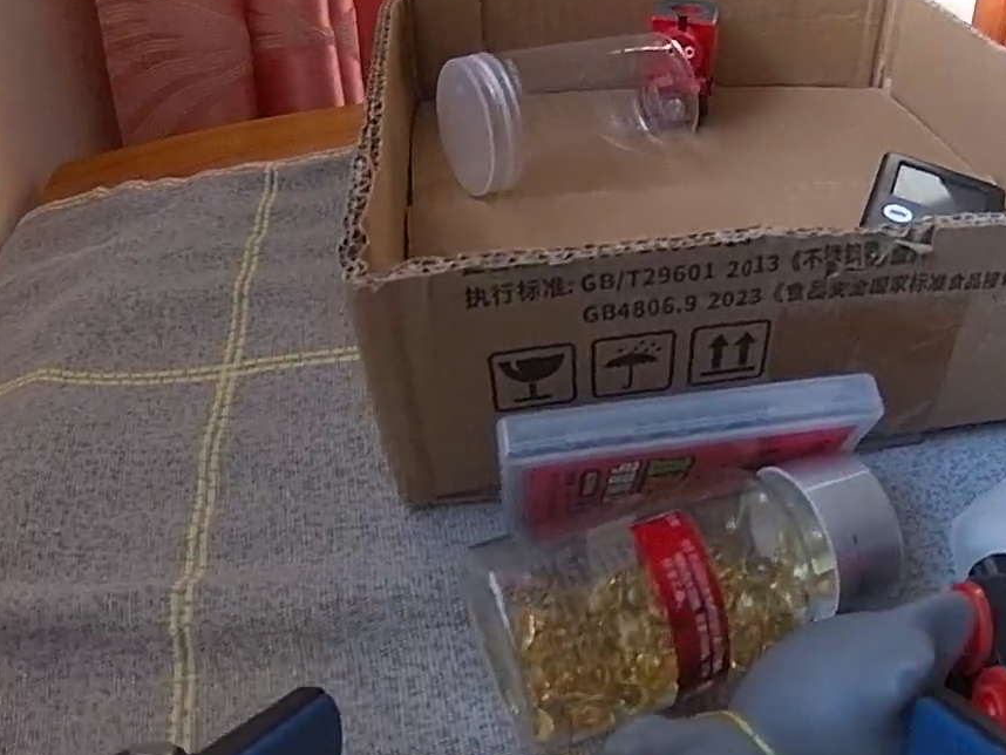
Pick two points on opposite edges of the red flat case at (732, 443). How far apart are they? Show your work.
Actual size ≈ 8.5 cm
Endpoints: (500, 479), (871, 422)
Apparent size = sqrt((871 - 500)^2 + (479 - 422)^2) = 375 px
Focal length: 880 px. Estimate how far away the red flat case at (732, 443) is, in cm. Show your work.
Distance = focal length * actual size / apparent size = 880 * 8.5 / 375 = 19.9 cm
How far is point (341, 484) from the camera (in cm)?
23.6
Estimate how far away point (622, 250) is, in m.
0.181
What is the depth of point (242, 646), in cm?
19.9
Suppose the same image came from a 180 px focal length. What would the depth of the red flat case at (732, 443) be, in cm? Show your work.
Distance = focal length * actual size / apparent size = 180 * 8.5 / 375 = 4.1 cm
